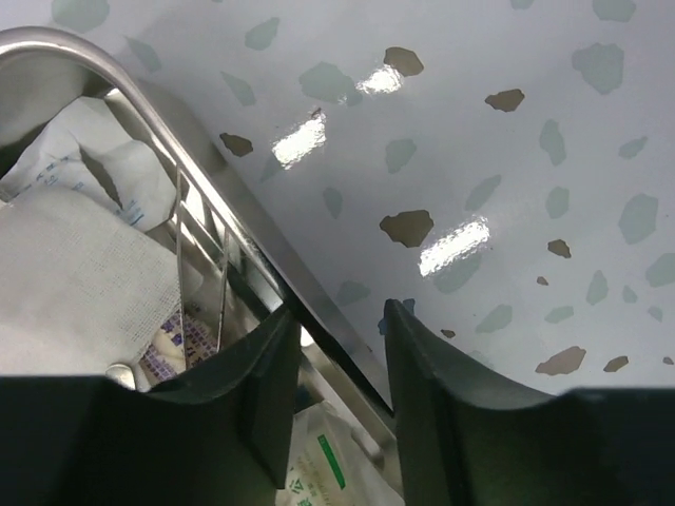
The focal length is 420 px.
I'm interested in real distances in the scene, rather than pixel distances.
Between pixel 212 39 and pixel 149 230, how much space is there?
7.0 cm

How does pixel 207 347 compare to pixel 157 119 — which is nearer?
pixel 157 119

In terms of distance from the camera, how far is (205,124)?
0.489ft

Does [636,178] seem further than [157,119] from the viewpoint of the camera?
Yes

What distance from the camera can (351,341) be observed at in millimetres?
172

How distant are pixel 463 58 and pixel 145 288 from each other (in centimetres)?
13.6

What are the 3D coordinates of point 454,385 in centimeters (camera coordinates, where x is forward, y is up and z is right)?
(7.4, -2.3, 1.9)

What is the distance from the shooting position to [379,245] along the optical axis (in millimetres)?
160

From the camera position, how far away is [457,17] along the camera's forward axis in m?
0.137

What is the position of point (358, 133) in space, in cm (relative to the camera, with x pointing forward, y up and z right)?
(14.8, 4.5, 0.4)

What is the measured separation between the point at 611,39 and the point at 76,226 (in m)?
0.191

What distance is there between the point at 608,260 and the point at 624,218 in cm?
1.7

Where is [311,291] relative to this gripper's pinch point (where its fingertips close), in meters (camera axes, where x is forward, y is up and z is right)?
(0.017, 0.005, -0.012)

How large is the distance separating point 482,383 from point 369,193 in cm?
9.4

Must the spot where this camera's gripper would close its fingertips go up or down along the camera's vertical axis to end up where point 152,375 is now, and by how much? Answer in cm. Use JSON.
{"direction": "down", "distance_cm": 2.5}

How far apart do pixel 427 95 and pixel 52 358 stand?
0.160 meters

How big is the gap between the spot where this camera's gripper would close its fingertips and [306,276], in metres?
0.024

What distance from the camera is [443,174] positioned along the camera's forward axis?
152 mm

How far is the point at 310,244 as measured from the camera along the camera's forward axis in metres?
0.161

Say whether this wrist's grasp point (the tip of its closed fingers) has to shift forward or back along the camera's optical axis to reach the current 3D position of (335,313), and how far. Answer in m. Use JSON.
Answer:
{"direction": "forward", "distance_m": 0.020}

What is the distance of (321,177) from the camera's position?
0.153 metres

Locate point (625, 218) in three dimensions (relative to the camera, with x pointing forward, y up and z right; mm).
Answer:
(154, 15, 105)

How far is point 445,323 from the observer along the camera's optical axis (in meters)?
0.169

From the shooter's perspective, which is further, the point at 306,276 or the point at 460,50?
the point at 306,276

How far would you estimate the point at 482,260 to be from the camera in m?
0.161
